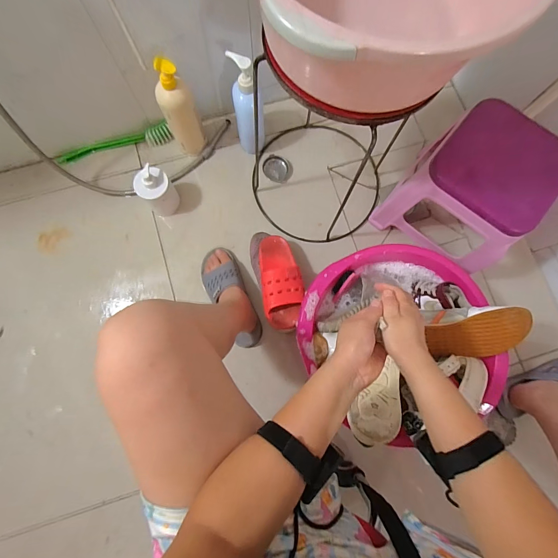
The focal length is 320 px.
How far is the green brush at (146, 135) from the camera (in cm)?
87.4
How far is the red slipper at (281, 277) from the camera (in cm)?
73.2
